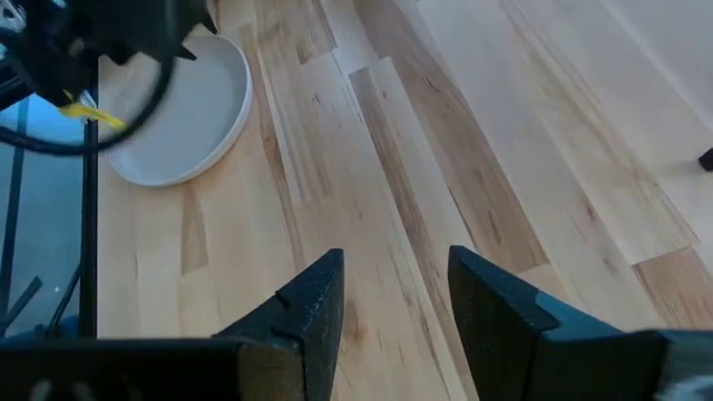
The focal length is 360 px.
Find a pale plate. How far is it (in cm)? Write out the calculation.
Position in the image: (186, 137)
Edge pixels: (147, 185), (238, 49)
Size in pixels = sqrt((238 - 147)^2 + (185 - 49)^2) = 164 px
True size ≈ 17.9 cm
Depth = focal length * true size / size in pixels = 360 * 17.9 / 164 = 39.3 cm
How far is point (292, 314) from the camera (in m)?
0.065
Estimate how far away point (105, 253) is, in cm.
38.0
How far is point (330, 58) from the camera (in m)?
0.373
